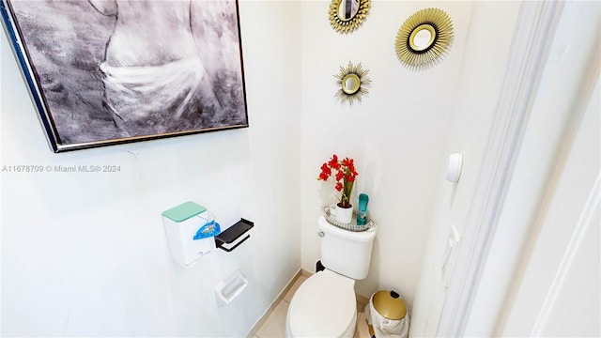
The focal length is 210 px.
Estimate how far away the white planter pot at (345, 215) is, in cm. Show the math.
Opposite edges: (344, 207), (344, 223)
Real span ~ 10.1 cm
Span in pixels = 223 - 207 = 16 px
Distance from the camera = focal length * real span / span in pixels = 210 * 10.1 / 16 = 132.6 cm
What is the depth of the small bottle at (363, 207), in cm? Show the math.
Opposite edges: (364, 193), (361, 225)
Real span ~ 20.3 cm
Span in pixels = sqrt((364 - 361)**2 + (225 - 193)**2) = 32 px
Distance from the camera = focal length * real span / span in pixels = 210 * 20.3 / 32 = 133.2 cm
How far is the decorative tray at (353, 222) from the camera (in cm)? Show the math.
Opposite edges: (323, 215), (375, 224)
Real span ~ 33.2 cm
Span in pixels = sqrt((375 - 323)**2 + (224 - 215)**2) = 53 px
Distance from the camera = focal length * real span / span in pixels = 210 * 33.2 / 53 = 131.5 cm
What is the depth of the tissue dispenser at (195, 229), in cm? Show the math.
Opposite edges: (188, 201), (188, 266)
Real span ~ 24.5 cm
Span in pixels = 266 - 201 = 65 px
Distance from the camera = focal length * real span / span in pixels = 210 * 24.5 / 65 = 79.2 cm
